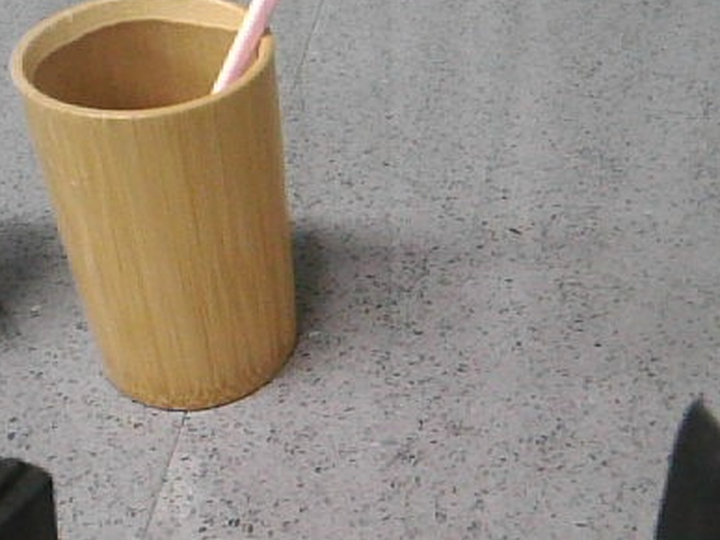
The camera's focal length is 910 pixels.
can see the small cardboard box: no
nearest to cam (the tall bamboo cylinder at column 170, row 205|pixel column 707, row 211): the tall bamboo cylinder at column 170, row 205
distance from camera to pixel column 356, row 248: 0.412 m
